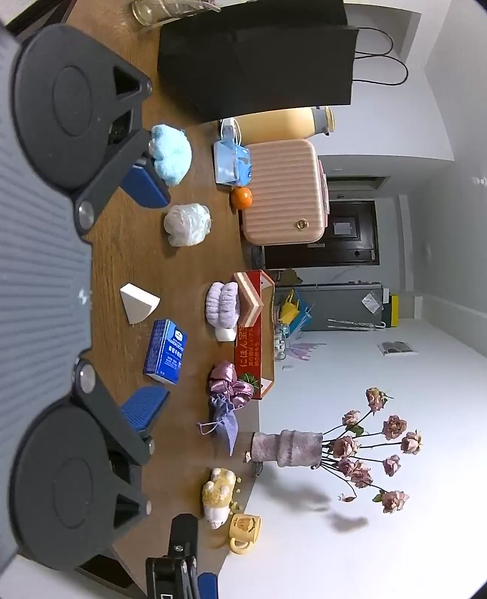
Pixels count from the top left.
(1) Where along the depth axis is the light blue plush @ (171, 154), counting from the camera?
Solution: approximately 34.7 cm
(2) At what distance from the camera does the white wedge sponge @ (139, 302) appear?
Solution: approximately 29.5 cm
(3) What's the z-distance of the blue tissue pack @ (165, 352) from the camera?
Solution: approximately 34.0 cm
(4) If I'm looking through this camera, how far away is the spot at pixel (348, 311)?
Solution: approximately 321.9 cm
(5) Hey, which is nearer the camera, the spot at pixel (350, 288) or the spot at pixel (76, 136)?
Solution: the spot at pixel (76, 136)
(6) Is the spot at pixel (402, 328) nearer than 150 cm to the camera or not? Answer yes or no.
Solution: no
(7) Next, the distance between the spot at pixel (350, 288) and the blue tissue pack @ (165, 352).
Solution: approximately 319.1 cm
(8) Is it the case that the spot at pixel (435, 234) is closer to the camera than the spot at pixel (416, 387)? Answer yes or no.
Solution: no
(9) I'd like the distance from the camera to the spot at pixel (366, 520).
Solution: approximately 63.4 cm
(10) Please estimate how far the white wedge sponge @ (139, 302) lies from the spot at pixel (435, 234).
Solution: approximately 413.6 cm
